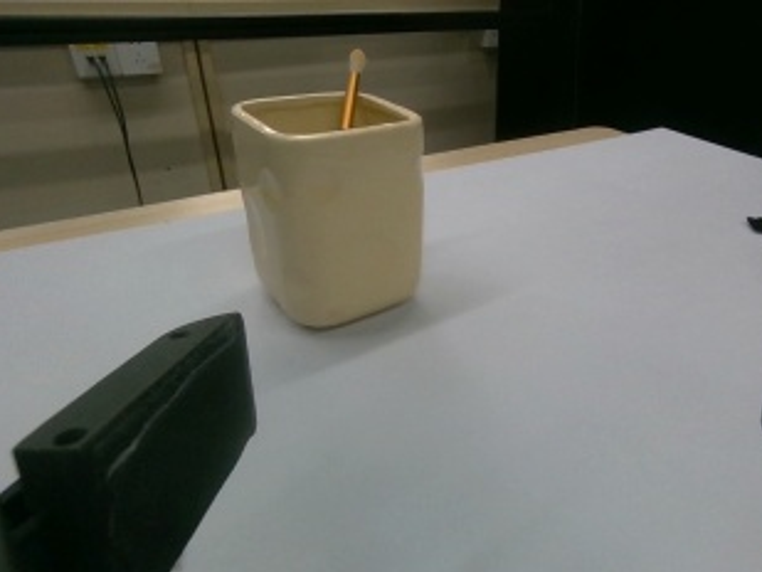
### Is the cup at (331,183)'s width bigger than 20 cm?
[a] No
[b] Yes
a

